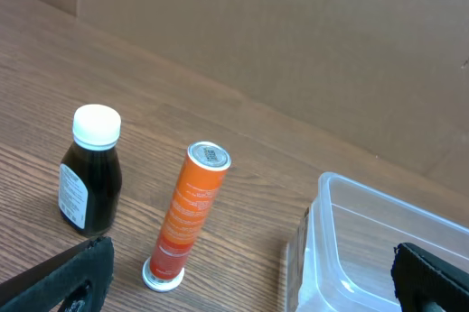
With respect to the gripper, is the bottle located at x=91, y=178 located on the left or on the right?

left

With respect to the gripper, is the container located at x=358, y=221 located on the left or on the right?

right

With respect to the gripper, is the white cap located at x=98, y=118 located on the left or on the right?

left

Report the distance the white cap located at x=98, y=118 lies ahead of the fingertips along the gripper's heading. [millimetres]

123mm

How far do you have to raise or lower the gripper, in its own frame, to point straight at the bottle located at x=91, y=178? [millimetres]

41mm down

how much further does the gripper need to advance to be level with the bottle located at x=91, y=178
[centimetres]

11.3cm

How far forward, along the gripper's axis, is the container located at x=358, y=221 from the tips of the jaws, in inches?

6.4in

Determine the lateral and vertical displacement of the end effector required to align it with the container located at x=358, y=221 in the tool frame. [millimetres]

106mm right, 121mm down

